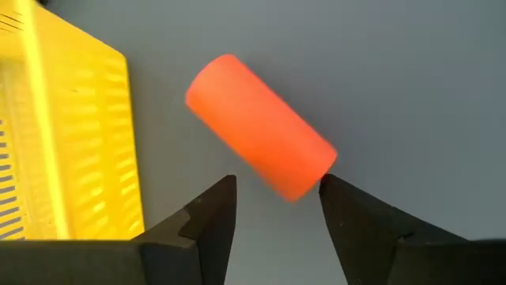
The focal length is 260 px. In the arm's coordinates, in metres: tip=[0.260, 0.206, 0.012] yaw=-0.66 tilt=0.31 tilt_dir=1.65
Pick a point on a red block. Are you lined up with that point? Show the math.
Red block: pixel (259, 126)
Spot straight below the gripper: (278, 189)
Offset right in the picture ≈ -0.006 m
Offset up in the picture ≈ 0.028 m
Picture right, in the arm's axes = (cos(yaw), sin(yaw)) = (cos(-0.66), sin(-0.66)) = (0.790, -0.613)
Picture up, in the arm's axes = (-sin(yaw), cos(yaw)) = (0.613, 0.790)
Move = offset right × picture right + offset up × picture up = -0.006 × (0.790, -0.613) + 0.028 × (0.613, 0.790) = (0.012, 0.026) m
Target = tip + move = (0.260, 0.206) + (0.012, 0.026) = (0.272, 0.232) m
Length of the move = √(0.012² + 0.026²) = 0.029 m
Lined up (within 0.02 m)? 0.029 ≥ 0.02, so no
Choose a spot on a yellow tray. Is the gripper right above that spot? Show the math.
Yellow tray: pixel (68, 142)
Spot straight below the gripper: (278, 189)
Offset right in the picture ≈ -0.081 m
Offset up in the picture ≈ 0.022 m
Picture right, in the arm's axes = (cos(yaw), sin(yaw)) = (cos(-0.66), sin(-0.66)) = (0.790, -0.613)
Picture up, in the arm's axes = (-sin(yaw), cos(yaw)) = (0.613, 0.790)
Move = offset right × picture right + offset up × picture up = -0.081 × (0.790, -0.613) + 0.022 × (0.613, 0.790) = (-0.051, 0.067) m
Target = tip + move = (0.260, 0.206) + (-0.051, 0.067) = (0.209, 0.273) m
Length of the move = √((-0.051)² + 0.067²) = 0.084 m
Lined up (within 0.02 m)? 0.084 ≥ 0.02, so no
